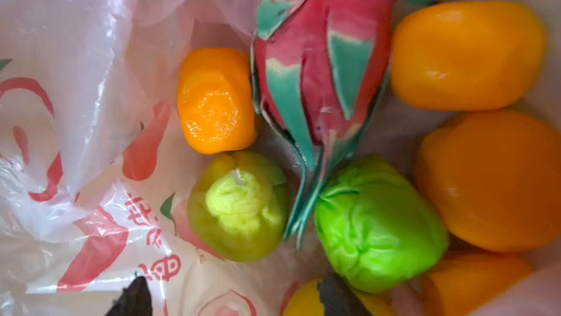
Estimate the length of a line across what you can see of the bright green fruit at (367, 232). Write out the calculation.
True size ≈ 6.2 cm
Endpoints: (330, 262), (418, 193)
Size in pixels = √((418 - 330)² + (262 - 193)²) = 112 px
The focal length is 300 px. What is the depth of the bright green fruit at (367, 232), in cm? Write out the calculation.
Distance = focal length · true size / size in pixels = 300 · 6.2 / 112 = 16.6 cm
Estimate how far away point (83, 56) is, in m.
0.112
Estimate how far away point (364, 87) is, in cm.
16.6
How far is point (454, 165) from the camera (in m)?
0.167
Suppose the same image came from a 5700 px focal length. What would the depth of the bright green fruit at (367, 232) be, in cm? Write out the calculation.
Distance = focal length · true size / size in pixels = 5700 · 6.2 / 112 = 315.5 cm
